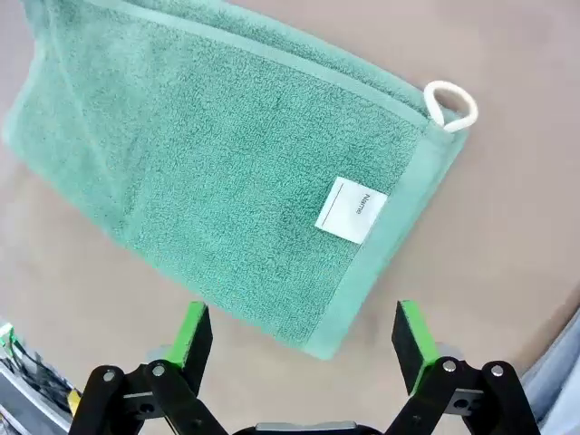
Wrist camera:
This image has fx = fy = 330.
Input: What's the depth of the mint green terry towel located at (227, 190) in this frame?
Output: 20.5 cm
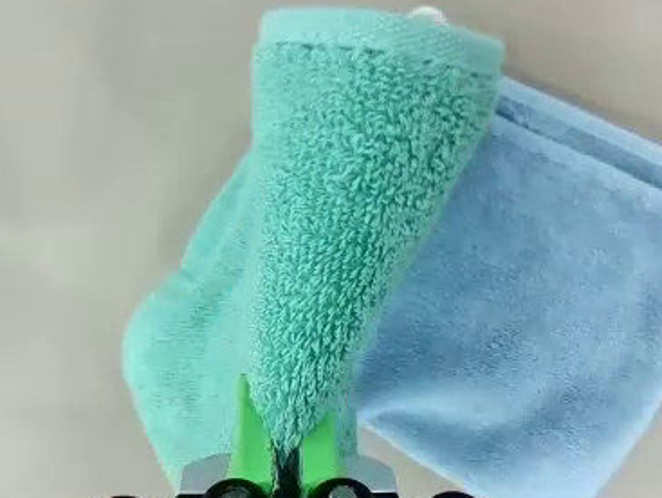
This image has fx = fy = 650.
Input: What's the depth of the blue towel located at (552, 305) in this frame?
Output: 27.0 cm
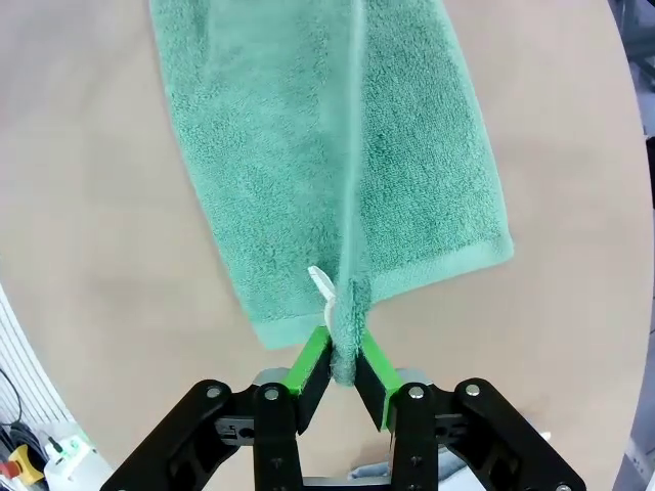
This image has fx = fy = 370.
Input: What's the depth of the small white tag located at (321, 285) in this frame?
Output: 23.9 cm
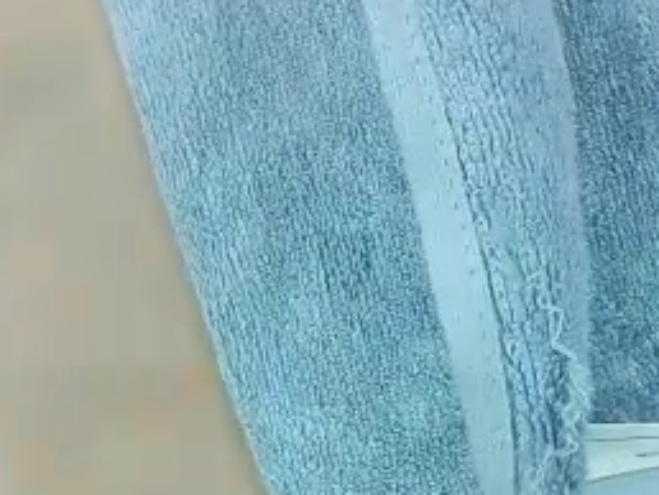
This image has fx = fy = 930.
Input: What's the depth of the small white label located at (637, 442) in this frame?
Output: 22.5 cm
